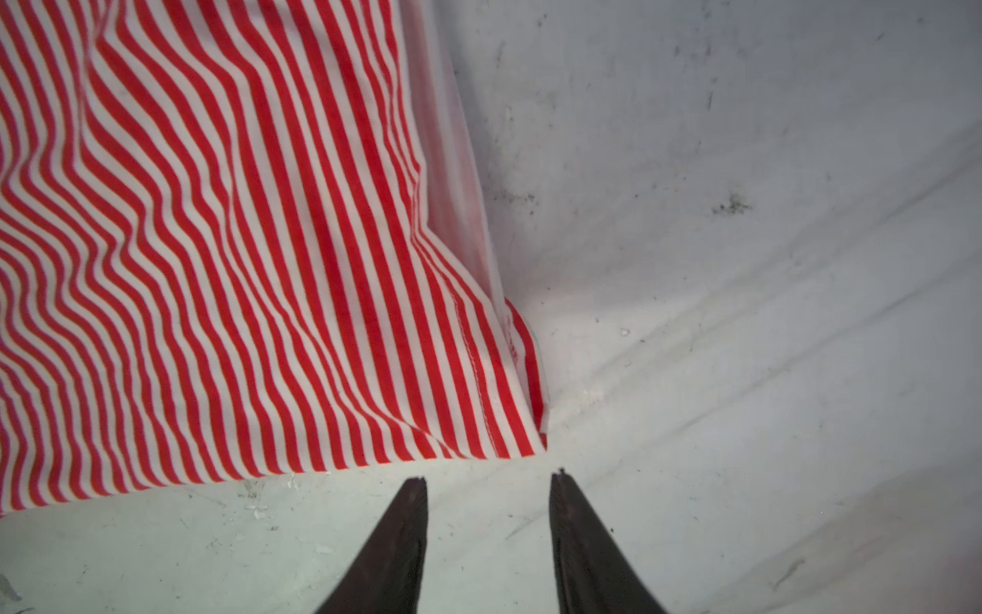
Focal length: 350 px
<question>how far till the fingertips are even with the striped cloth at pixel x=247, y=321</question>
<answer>6.7cm</answer>
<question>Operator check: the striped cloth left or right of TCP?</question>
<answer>Left</answer>
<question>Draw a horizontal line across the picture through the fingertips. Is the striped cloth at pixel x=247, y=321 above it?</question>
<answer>Yes</answer>
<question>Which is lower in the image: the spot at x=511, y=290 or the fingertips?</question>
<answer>The fingertips</answer>
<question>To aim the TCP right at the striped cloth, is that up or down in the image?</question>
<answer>Up</answer>
